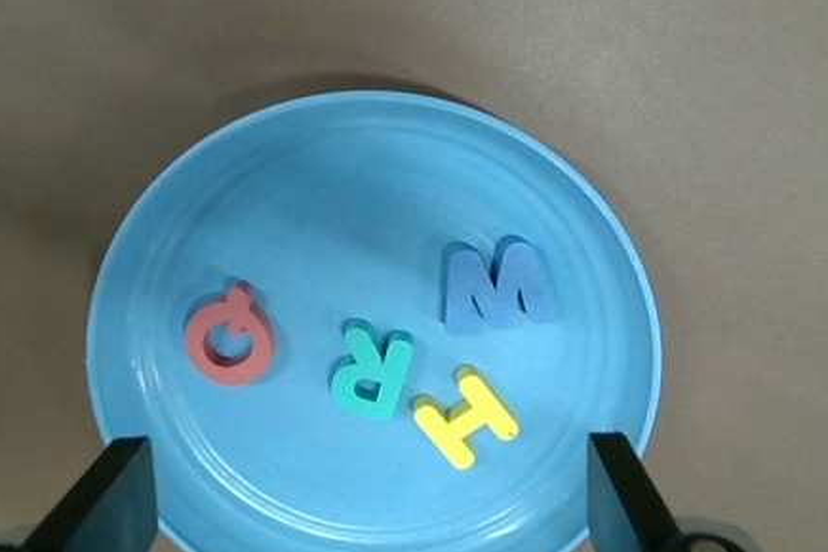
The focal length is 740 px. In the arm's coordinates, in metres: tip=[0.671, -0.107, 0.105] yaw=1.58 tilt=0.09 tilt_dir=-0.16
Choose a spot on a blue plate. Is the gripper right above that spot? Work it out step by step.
Blue plate: at (172, 476)
Going straight down, the gripper lands at: (392, 286)
Gap right in the image ≈ -0.082 m
Gap up in the image ≈ -0.069 m
Image right, in the arm's axes = (cos(yaw), sin(yaw)) = (cos(1.58), sin(1.58)) = (-0.009, 1.000)
Image up, in the arm's axes = (-sin(yaw), cos(yaw)) = (-1.000, -0.009)
Move = gap right × image right + gap up × image up = -0.082 × (-0.009, 1.000) + (-0.069) × (-1.000, -0.009) = (0.070, -0.081) m
Goal = tip + move = (0.671, -0.107) + (0.070, -0.081) = (0.741, -0.188) m
Distance to move = √(0.070² + (-0.081)²) = 0.107 m
Lined up (within 0.02 m)? 0.107 ≥ 0.02, so no
